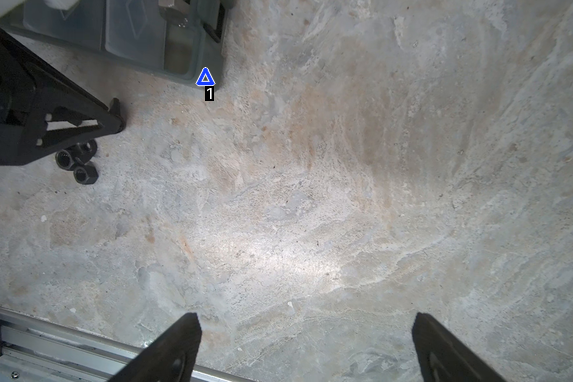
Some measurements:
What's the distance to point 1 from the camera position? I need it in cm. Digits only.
18.1
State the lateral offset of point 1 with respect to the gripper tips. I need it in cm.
8.0 left
